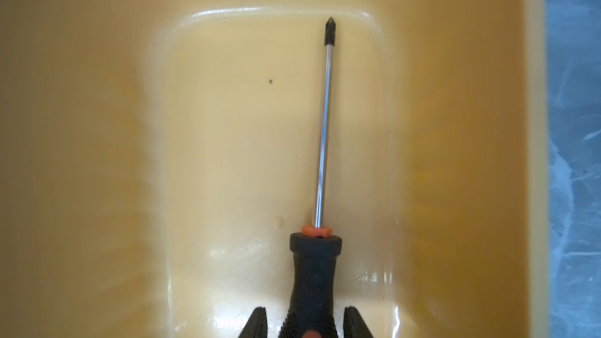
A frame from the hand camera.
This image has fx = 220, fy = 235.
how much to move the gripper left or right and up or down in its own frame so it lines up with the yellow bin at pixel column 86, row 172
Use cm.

9.5 centimeters left, 5.2 centimeters up

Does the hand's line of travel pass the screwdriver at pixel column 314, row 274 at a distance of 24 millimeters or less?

yes

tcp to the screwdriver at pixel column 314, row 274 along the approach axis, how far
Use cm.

approx. 1.1 centimeters

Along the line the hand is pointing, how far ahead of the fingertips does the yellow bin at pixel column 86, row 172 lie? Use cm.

approx. 2.8 centimeters

